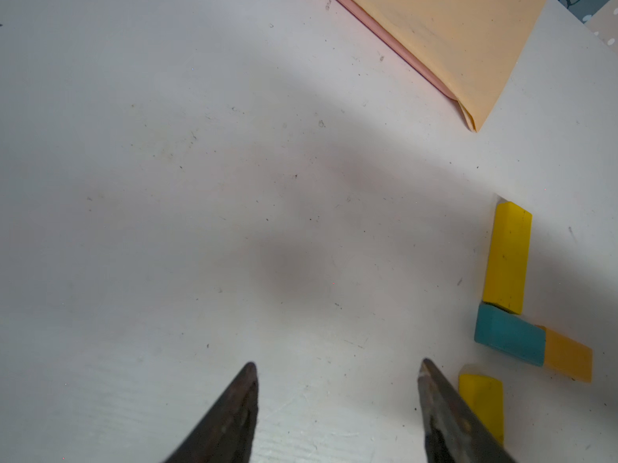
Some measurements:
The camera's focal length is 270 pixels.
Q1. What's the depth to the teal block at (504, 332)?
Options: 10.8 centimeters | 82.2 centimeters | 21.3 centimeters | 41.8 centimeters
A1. 21.3 centimeters

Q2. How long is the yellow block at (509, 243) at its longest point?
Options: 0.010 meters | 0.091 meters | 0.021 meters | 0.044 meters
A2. 0.091 meters

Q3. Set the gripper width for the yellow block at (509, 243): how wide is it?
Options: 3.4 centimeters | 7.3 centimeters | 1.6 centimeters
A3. 3.4 centimeters

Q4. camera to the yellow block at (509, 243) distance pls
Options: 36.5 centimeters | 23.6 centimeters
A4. 23.6 centimeters

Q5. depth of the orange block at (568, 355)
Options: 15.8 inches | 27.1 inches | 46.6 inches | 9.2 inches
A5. 9.2 inches

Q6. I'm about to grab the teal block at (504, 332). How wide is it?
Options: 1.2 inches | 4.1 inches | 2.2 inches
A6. 1.2 inches

